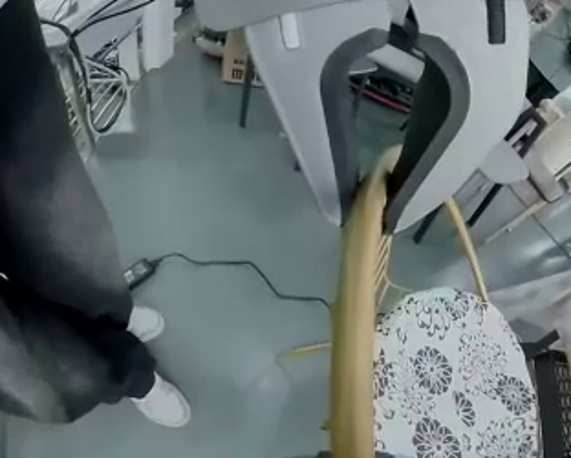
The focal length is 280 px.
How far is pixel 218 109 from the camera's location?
1.371 meters

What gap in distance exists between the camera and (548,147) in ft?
6.934

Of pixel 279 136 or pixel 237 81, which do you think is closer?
pixel 279 136

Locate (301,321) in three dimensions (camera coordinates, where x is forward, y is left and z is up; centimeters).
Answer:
(82.2, -4.2, -28.1)

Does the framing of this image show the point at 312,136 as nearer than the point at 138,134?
Yes

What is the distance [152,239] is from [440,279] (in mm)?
1110

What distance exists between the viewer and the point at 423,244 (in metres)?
1.146

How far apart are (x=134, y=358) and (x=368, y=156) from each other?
1333mm

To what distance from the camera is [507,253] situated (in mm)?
1296

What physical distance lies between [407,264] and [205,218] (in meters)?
0.785

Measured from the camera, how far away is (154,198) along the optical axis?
1009 millimetres

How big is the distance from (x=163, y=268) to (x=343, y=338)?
2.818 feet

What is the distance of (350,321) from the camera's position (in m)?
0.100

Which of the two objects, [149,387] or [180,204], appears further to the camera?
[180,204]

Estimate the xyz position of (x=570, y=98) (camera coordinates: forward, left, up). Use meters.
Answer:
(1.894, -2.610, 1.578)

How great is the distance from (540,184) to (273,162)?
48.13 inches

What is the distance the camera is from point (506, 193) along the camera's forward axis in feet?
5.453

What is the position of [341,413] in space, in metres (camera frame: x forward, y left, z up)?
(0.083, -0.018, -0.066)

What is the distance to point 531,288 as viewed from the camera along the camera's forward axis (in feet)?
1.813

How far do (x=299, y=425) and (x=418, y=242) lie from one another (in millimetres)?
905

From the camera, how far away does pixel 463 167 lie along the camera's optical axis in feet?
0.349

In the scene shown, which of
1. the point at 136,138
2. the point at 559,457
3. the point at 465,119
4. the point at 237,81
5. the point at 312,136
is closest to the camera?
the point at 465,119

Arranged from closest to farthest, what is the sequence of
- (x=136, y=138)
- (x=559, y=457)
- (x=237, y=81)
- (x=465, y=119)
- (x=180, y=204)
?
1. (x=465, y=119)
2. (x=559, y=457)
3. (x=180, y=204)
4. (x=136, y=138)
5. (x=237, y=81)
